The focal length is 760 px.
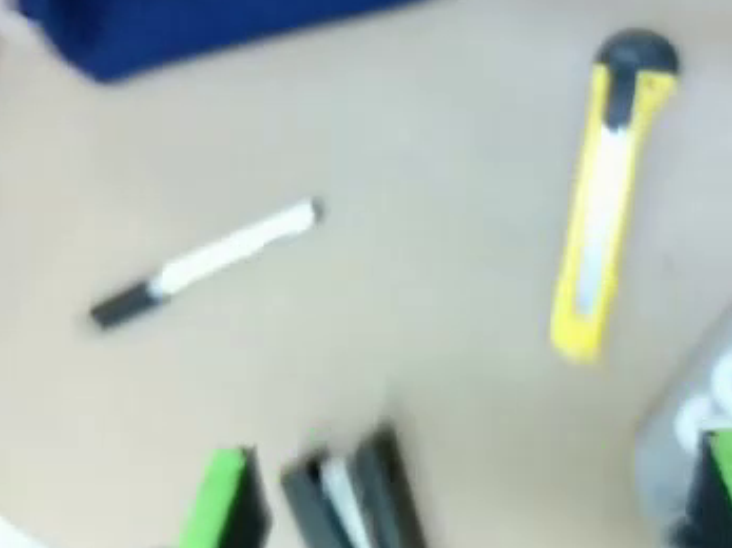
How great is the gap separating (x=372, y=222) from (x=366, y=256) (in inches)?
0.63

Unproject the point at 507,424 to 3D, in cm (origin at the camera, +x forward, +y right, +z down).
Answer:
(34.4, 6.4, 6.9)

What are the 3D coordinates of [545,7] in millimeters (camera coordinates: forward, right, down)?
(327, 80, -121)

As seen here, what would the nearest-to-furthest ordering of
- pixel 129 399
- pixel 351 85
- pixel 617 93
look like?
pixel 617 93 < pixel 351 85 < pixel 129 399

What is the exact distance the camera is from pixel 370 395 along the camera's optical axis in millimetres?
360

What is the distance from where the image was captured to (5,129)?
40.6 centimetres

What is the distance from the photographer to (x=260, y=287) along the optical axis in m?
0.37

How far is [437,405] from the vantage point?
352 mm

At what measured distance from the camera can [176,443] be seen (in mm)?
390

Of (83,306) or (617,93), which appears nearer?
(617,93)

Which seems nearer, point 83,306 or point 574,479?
point 574,479

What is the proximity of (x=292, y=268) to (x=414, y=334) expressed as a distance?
0.217ft

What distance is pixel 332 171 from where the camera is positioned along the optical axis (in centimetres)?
35.7

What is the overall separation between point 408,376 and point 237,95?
158 mm

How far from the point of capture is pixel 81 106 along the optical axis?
391 millimetres

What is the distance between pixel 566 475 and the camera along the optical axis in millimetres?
338

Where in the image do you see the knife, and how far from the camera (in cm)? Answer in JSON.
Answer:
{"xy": [608, 222], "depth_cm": 32.4}

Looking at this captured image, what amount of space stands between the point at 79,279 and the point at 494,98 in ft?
0.78
